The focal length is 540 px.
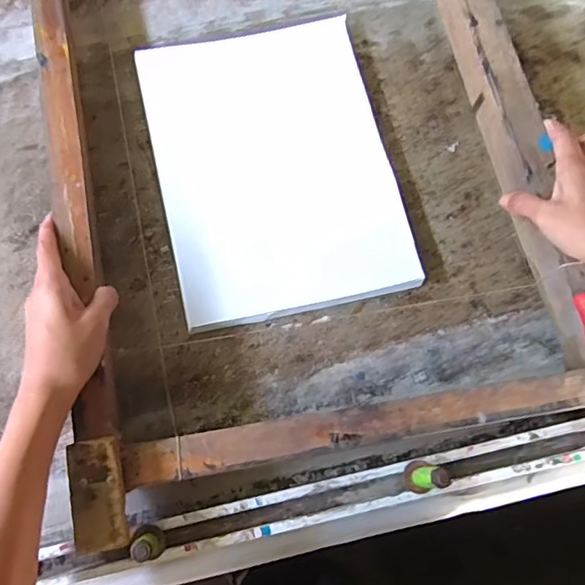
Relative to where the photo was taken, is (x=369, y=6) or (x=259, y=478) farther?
(x=369, y=6)

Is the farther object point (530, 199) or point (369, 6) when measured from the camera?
point (369, 6)

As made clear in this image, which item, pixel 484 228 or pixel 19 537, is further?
pixel 484 228

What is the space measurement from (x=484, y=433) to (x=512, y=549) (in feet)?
3.826

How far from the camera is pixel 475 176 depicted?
1.675 feet

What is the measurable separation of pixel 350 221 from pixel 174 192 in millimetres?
152

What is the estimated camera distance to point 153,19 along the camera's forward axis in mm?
532

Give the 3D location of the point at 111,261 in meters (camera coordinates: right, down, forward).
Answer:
(-0.152, -0.026, 0.436)

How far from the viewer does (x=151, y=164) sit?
18.66 inches

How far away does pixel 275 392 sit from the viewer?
16.45 inches

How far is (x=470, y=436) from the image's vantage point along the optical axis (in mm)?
427

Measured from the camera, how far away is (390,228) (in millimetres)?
466

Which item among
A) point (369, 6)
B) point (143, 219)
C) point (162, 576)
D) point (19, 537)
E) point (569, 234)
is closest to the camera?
point (19, 537)

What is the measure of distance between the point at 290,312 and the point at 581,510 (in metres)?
1.248

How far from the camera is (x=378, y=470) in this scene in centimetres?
37.3

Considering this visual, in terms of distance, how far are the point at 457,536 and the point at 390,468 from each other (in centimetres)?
122.0

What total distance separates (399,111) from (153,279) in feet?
0.902

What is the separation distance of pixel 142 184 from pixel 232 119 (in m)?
0.105

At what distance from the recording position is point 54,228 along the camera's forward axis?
0.390m

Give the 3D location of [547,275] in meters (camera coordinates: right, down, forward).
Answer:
(0.197, -0.011, 0.449)

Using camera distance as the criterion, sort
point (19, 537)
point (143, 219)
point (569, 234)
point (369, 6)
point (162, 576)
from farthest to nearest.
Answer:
1. point (369, 6)
2. point (143, 219)
3. point (569, 234)
4. point (162, 576)
5. point (19, 537)

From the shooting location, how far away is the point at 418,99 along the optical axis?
530 millimetres

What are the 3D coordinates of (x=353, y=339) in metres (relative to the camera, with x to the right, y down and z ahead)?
(0.047, 0.039, 0.441)
